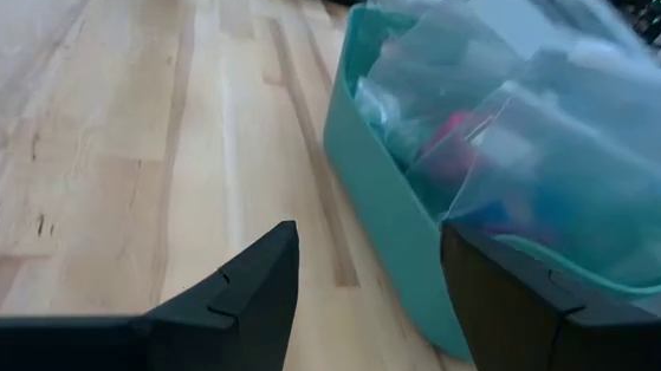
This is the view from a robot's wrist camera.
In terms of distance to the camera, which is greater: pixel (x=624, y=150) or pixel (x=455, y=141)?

pixel (x=455, y=141)

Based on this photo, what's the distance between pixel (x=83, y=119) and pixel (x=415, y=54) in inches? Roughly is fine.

10

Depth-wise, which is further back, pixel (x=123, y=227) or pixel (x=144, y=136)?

pixel (x=144, y=136)

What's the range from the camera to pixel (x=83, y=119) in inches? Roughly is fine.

11

